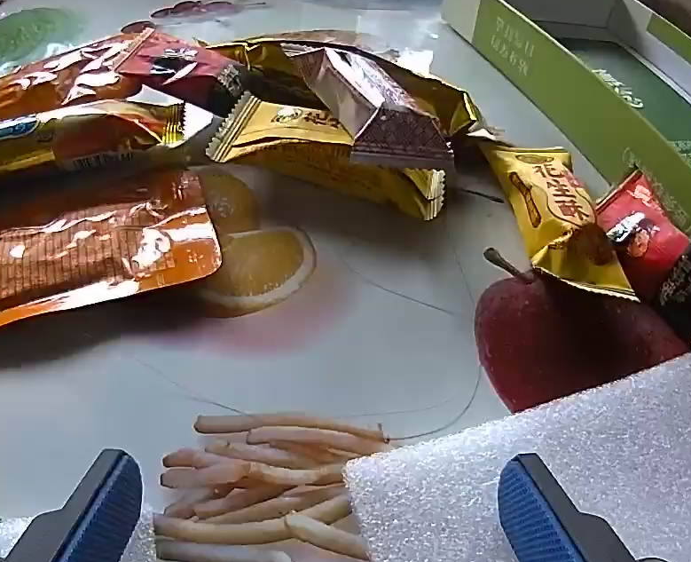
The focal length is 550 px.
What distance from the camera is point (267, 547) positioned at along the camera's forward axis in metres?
0.110

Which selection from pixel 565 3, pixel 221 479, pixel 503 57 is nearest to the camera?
pixel 221 479

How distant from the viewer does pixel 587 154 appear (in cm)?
22.1

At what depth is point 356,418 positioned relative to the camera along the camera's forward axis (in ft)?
0.441

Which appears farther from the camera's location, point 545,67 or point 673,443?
point 545,67

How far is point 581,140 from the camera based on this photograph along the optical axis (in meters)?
0.222

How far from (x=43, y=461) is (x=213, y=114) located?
0.143m

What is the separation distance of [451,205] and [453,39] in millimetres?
151

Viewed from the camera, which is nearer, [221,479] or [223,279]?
[221,479]

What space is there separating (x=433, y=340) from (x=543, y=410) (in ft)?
0.121

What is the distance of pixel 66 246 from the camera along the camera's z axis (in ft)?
0.497

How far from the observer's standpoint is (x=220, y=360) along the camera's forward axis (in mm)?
141

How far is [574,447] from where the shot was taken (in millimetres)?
127

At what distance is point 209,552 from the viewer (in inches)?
4.24

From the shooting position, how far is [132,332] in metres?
0.144

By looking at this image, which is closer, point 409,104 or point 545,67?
point 409,104

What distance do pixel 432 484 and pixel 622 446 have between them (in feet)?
0.181

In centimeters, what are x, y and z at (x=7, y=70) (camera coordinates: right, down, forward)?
(-18.1, -11.8, 24.0)

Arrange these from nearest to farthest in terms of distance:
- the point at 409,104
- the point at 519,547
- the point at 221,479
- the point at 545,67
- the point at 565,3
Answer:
the point at 519,547 < the point at 221,479 < the point at 409,104 < the point at 545,67 < the point at 565,3

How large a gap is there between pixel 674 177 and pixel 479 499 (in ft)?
0.465

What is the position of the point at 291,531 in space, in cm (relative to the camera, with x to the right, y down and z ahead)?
(-1.2, 5.6, 11.3)

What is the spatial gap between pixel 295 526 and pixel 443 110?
6.14 inches

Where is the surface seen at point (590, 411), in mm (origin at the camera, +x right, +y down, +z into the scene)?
(67, 34, 135)
